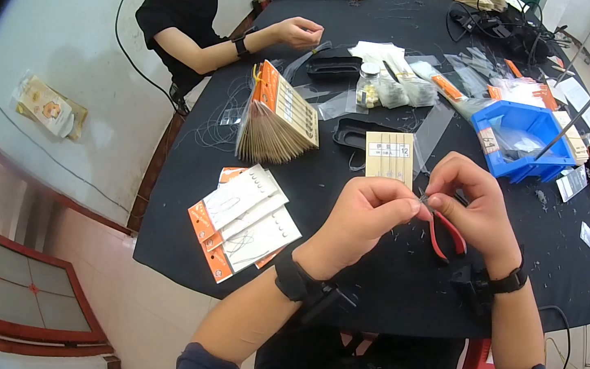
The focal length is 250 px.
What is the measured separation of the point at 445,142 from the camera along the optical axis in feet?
1.201

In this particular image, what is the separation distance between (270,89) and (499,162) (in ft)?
1.148

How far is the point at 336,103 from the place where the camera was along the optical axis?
430mm

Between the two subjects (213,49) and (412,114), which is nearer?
(412,114)

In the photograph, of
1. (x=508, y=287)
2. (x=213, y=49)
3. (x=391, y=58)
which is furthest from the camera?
(x=213, y=49)

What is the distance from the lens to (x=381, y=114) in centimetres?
40.4

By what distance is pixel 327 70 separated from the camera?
0.464 metres

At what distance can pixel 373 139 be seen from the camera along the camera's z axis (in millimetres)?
348

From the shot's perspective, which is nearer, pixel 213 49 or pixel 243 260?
pixel 243 260

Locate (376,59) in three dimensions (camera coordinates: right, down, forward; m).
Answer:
(0.160, -0.265, 0.456)

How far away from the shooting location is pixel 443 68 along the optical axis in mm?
436

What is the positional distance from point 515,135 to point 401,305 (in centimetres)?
34.8

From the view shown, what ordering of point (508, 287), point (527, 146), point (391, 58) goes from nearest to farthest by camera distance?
point (508, 287) < point (527, 146) < point (391, 58)

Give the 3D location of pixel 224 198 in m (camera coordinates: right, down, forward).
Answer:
(-0.108, 0.020, 0.374)

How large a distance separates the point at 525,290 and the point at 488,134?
0.256 metres

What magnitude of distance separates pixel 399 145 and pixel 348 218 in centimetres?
17.2

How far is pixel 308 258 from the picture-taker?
0.243 m

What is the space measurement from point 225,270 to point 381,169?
26.5cm

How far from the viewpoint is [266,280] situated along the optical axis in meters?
0.259

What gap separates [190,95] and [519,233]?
3.066ft

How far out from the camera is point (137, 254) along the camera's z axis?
37.8 centimetres

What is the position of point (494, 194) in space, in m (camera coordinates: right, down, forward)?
(0.196, 0.007, 0.190)
